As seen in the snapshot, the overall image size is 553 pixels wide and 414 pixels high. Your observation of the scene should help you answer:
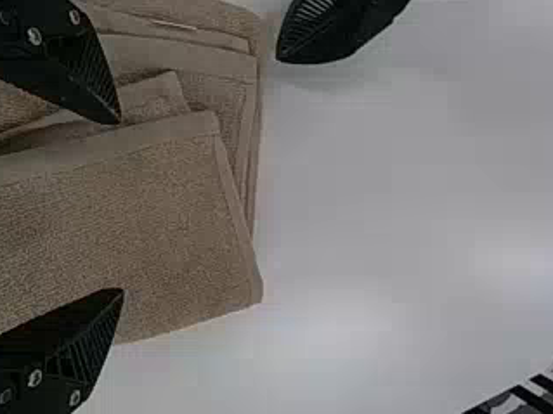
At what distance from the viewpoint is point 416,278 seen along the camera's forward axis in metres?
0.421

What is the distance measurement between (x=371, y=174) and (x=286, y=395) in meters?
0.232

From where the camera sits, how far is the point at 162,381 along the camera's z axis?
306 mm

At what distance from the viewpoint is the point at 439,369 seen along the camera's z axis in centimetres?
46.8

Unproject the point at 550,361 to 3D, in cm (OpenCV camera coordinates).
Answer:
(41.8, 23.6, 58.4)

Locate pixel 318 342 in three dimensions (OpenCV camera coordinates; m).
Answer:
(0.041, 0.134, 0.375)

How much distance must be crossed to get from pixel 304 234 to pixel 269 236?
0.115 ft

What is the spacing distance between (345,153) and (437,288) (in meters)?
0.211

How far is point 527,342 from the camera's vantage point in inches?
21.45

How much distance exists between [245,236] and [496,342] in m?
0.426

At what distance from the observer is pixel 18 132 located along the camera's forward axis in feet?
0.691

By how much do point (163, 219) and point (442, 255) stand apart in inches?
12.80

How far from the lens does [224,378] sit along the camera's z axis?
333 mm

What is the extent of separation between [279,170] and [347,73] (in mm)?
105

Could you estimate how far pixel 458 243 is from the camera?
0.440 m

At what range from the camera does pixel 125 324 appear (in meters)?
0.250

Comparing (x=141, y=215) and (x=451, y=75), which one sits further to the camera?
(x=451, y=75)

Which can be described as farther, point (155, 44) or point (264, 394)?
point (264, 394)

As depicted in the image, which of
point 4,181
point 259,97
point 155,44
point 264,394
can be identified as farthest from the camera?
point 264,394

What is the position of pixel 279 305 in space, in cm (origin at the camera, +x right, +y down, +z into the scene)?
(0.3, 9.1, 34.6)

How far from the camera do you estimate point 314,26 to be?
0.255 m

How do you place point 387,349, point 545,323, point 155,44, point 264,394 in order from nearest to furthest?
point 155,44 → point 264,394 → point 387,349 → point 545,323

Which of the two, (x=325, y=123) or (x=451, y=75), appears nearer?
(x=325, y=123)
